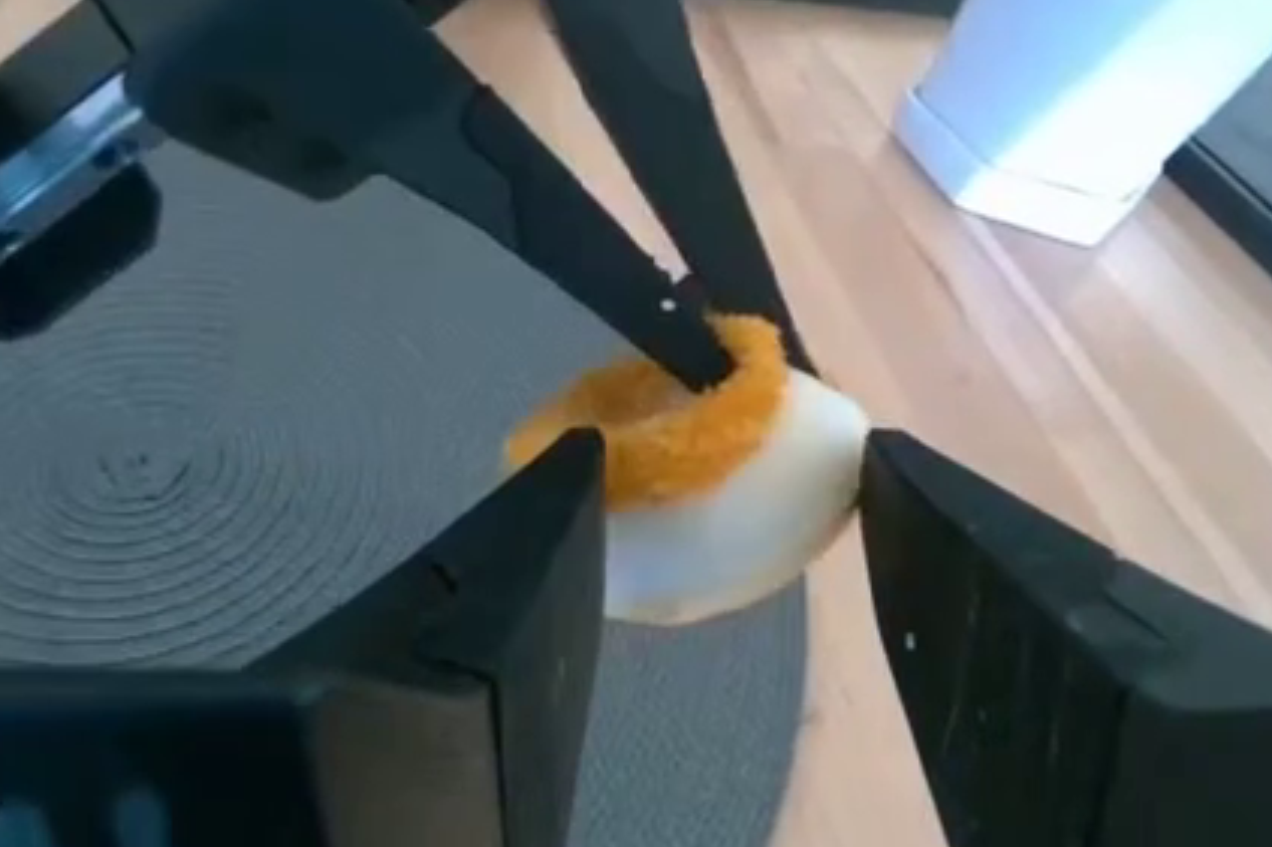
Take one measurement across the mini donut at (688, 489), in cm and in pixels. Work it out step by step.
Actual span ≈ 3.5 cm
Opposite edges: (631, 359), (785, 586)
Apparent span = sqrt((785 - 631)^2 + (586 - 359)^2) = 274 px
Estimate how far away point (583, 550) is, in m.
0.091
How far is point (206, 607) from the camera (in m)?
0.232
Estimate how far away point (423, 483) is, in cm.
27.3
